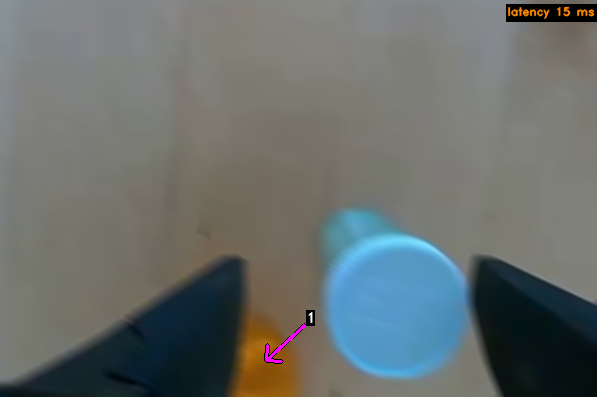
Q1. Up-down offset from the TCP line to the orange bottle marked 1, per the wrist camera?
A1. Offset is 4.2 centimeters down.

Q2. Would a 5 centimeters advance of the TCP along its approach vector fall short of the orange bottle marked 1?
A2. No.

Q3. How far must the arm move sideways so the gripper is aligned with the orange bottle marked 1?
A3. Roughly 2.3 centimeters left.

